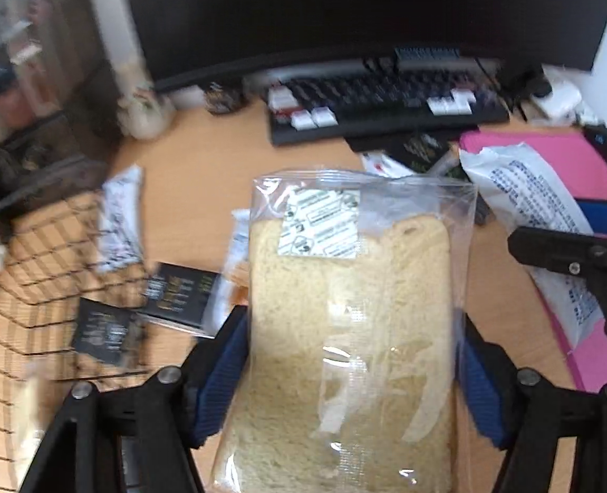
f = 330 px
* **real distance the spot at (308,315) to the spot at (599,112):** 0.62 m.
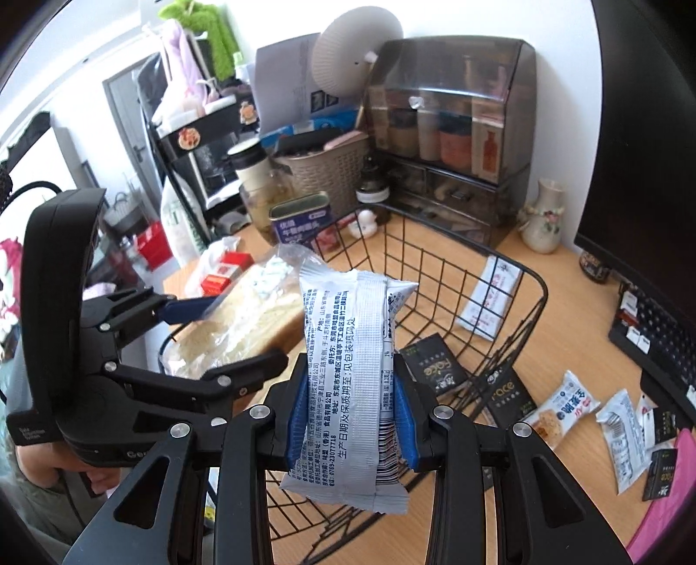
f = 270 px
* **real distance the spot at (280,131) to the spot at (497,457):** 0.53 m.
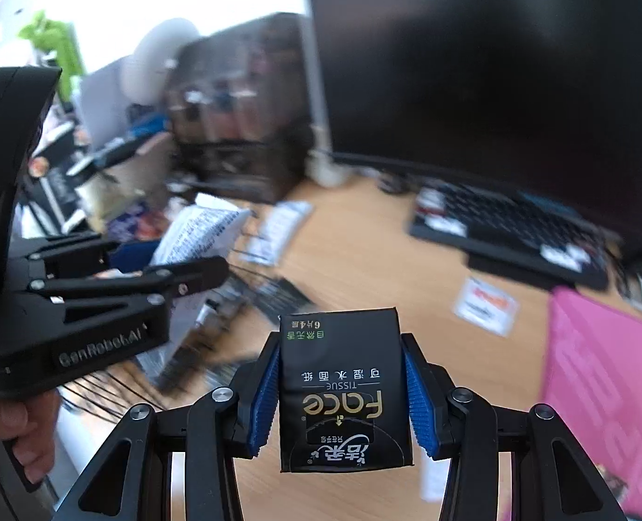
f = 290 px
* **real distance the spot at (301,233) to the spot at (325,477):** 0.32 m.
